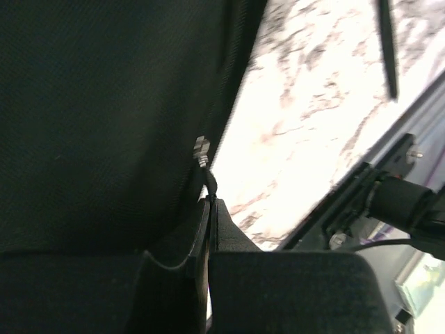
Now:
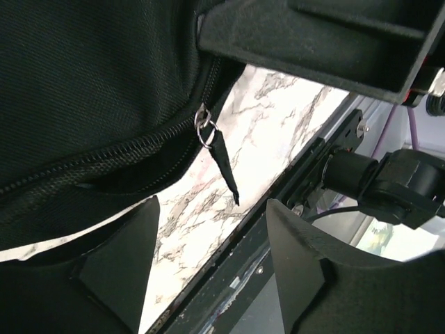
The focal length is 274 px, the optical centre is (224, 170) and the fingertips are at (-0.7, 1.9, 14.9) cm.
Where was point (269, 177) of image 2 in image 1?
[312, 202]
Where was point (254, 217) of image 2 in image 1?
[291, 243]
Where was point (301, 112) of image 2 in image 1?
[347, 136]
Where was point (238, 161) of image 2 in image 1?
[278, 184]
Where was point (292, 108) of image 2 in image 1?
[337, 130]
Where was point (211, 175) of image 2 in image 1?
[249, 197]
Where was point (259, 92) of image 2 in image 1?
[304, 113]
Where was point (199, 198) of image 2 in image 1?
[235, 220]
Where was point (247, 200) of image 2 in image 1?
[285, 225]
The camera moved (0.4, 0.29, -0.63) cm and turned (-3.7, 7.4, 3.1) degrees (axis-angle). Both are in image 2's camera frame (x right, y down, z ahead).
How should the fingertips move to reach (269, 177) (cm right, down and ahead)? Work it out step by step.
In image 1: (312, 202)
Lens distortion: small
With the camera's turn undone = (312, 202) rotated by (3.7, -7.4, -3.1) degrees = (275, 180)
Parallax in x = 275 − 269 = 6 px, too small to triangulate
Estimated depth ≈ 33.0 cm
Right of the camera = (x − centre x) × depth ÷ focal length = (269 − 224) × 33.0 ÷ 274 = 5.4 cm
Down from the camera = (y − centre y) × depth ÷ focal length = (177 − 170) × 33.0 ÷ 274 = 0.8 cm
Offset = (right, down, depth) − fingertips = (5.4, 0.8, 33.0) − (-0.7, 1.9, 14.9) = (6.1, -1.1, 18.1) cm
Between the fingers? no
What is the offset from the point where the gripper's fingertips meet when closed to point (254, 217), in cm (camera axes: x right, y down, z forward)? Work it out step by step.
In image 1: (291, 243)
Lens distortion: small
With the camera's turn undone = (291, 243) rotated by (3.7, -7.4, -3.1) degrees = (257, 220)
Parallax in x = 257 − 254 = 3 px, too small to triangulate
Estimated depth ≈ 33.8 cm
Right of the camera = (x − centre x) × depth ÷ focal length = (254 − 224) × 33.8 ÷ 274 = 3.7 cm
Down from the camera = (y − centre y) × depth ÷ focal length = (217 − 170) × 33.8 ÷ 274 = 5.8 cm
Offset = (right, down, depth) − fingertips = (3.7, 5.8, 33.8) − (-0.7, 1.9, 14.9) = (4.4, 3.9, 18.9) cm
Between the fingers? no
